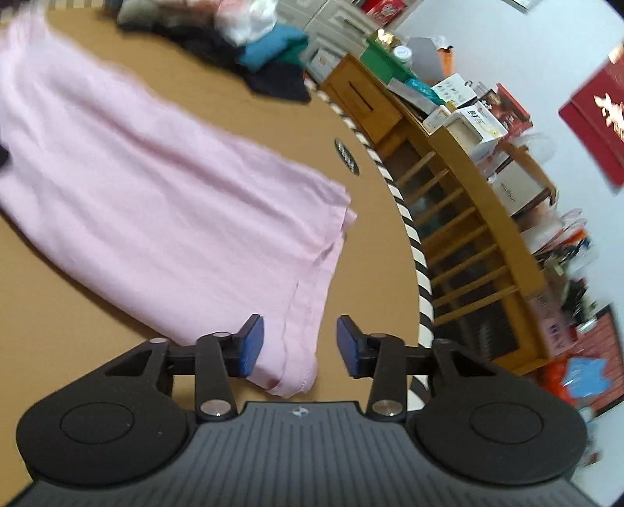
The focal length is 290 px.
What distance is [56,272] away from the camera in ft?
0.406

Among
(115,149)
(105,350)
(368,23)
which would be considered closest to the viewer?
(105,350)

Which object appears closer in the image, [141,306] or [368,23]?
[141,306]

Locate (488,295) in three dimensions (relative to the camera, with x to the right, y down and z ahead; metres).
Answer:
(0.440, 0.101, 0.592)

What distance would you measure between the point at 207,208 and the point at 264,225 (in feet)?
0.148

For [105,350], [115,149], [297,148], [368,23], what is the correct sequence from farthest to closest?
[368,23]
[297,148]
[115,149]
[105,350]

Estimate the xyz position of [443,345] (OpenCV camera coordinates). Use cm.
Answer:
(4.4, 2.9, 8.2)

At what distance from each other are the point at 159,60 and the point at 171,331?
343 millimetres

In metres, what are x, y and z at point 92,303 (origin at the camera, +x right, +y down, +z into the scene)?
(-0.122, 0.028, 0.132)

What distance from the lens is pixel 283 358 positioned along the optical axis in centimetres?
16.3

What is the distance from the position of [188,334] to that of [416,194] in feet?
2.410

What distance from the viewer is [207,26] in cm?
33.7

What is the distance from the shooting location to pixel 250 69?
37.4cm

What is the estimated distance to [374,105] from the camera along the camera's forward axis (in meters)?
0.894

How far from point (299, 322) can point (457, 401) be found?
14.8 cm

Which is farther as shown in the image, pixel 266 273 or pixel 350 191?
pixel 350 191

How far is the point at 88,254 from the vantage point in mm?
124

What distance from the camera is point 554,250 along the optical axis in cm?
56.3

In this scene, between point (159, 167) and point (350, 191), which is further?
point (350, 191)

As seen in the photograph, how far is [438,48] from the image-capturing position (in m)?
0.878

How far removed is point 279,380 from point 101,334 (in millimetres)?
105

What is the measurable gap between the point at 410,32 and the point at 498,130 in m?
0.951

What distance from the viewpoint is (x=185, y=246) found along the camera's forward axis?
16.7cm
